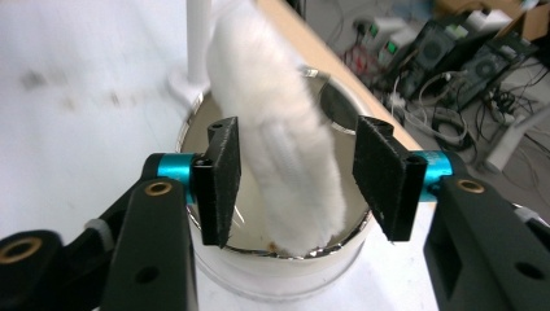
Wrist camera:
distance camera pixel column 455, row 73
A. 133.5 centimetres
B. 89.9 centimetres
A

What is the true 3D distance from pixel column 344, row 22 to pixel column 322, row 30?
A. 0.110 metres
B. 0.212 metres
B

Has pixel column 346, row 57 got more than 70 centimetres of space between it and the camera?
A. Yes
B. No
A

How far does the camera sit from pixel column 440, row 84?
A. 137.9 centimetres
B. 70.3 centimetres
A

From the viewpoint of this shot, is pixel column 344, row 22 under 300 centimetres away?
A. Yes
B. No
A

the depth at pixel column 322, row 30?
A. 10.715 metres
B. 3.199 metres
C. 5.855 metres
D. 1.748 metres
D

